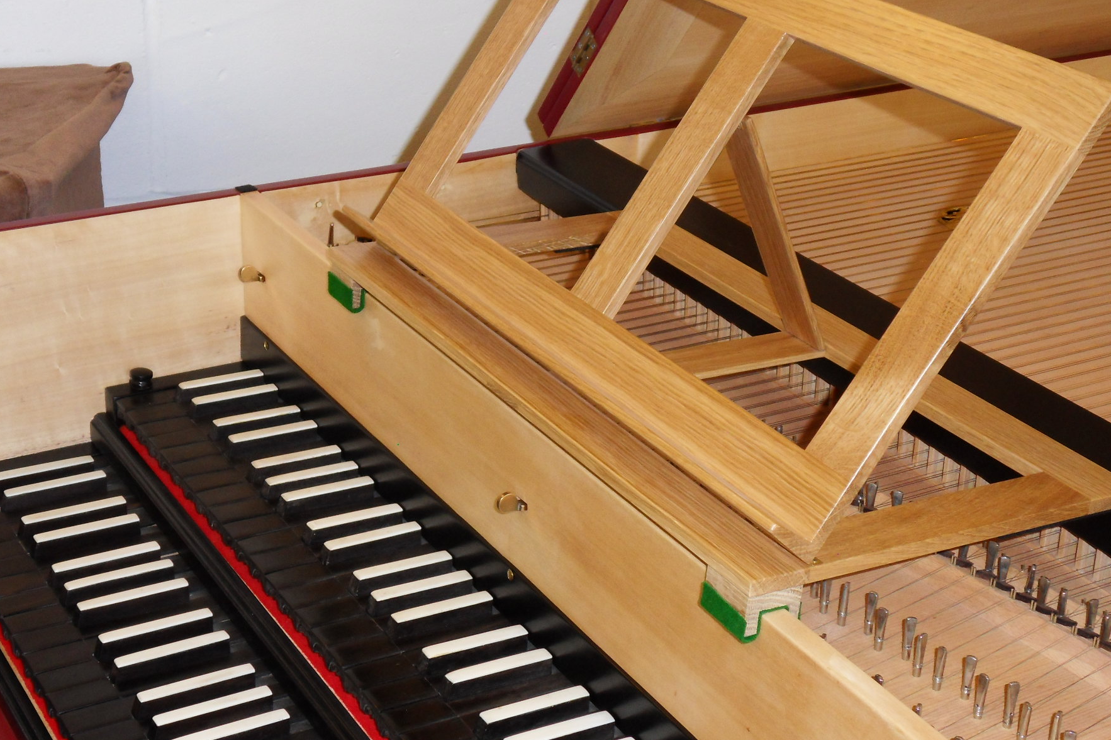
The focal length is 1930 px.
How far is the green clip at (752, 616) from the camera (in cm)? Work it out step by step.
Edge pixels: (699, 603), (799, 611)
Actual span ≈ 4.8 cm
Span in the image = √((799 − 699)² + (611 − 603)²) = 100 px
Depth = focal length × actual span ÷ span in the image = 1930 × 4.8 ÷ 100 = 92.6 cm
